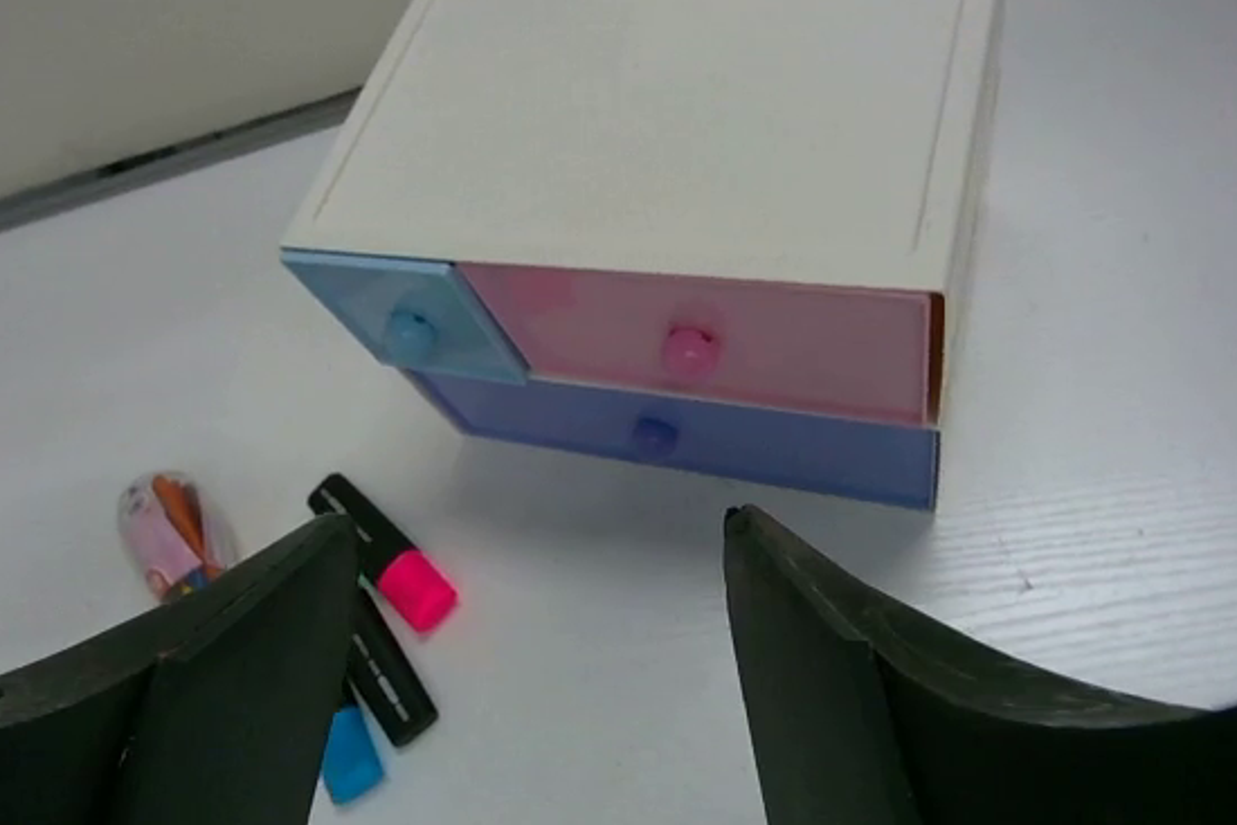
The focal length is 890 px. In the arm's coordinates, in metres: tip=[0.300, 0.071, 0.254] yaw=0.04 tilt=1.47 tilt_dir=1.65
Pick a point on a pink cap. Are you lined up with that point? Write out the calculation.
Pink cap: at (419, 592)
Going straight down, the gripper lands at: (769, 785)
Gap right in the picture ~ -0.143 m
Gap up in the picture ~ 0.089 m
Picture right, in the arm's axes = (cos(yaw), sin(yaw)) = (cos(0.04), sin(0.04)) = (0.999, 0.040)
Picture up, in the arm's axes = (-sin(yaw), cos(yaw)) = (-0.040, 0.999)
Move = gap right * picture right + gap up * picture up = -0.143 * (0.999, 0.040) + 0.089 * (-0.040, 0.999) = (-0.146, 0.083) m
Target = tip + move = (0.300, 0.071) + (-0.146, 0.083) = (0.154, 0.154) m
Distance to move = sqrt((-0.146)**2 + 0.083**2) = 0.168 m
Lined up (within 0.02 m)? 0.168 >= 0.02, so no
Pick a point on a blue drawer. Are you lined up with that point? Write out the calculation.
Blue drawer: at (864, 461)
Going straight down, the gripper lands at: (769, 785)
Gap right in the picture ~ 0.056 m
Gap up in the picture ~ 0.104 m
Picture right, in the arm's axes = (cos(yaw), sin(yaw)) = (cos(0.04), sin(0.04)) = (0.999, 0.040)
Picture up, in the arm's axes = (-sin(yaw), cos(yaw)) = (-0.040, 0.999)
Move = gap right * picture right + gap up * picture up = 0.056 * (0.999, 0.040) + 0.104 * (-0.040, 0.999) = (0.052, 0.106) m
Target = tip + move = (0.300, 0.071) + (0.052, 0.106) = (0.352, 0.177) m
Distance to move = sqrt(0.052**2 + 0.106**2) = 0.118 m
Lined up (within 0.02 m)? 0.118 >= 0.02, so no
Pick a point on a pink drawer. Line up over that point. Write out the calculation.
Pink drawer: at (774, 345)
Going straight down, the gripper lands at: (769, 785)
Gap right in the picture ~ 0.036 m
Gap up in the picture ~ 0.102 m
Picture right, in the arm's axes = (cos(yaw), sin(yaw)) = (cos(0.04), sin(0.04)) = (0.999, 0.040)
Picture up, in the arm's axes = (-sin(yaw), cos(yaw)) = (-0.040, 0.999)
Move = gap right * picture right + gap up * picture up = 0.036 * (0.999, 0.040) + 0.102 * (-0.040, 0.999) = (0.032, 0.103) m
Target = tip + move = (0.300, 0.071) + (0.032, 0.103) = (0.332, 0.174) m
Distance to move = sqrt(0.032**2 + 0.103**2) = 0.108 m
Lined up already (within 0.02 m)? 0.108 >= 0.02, so no
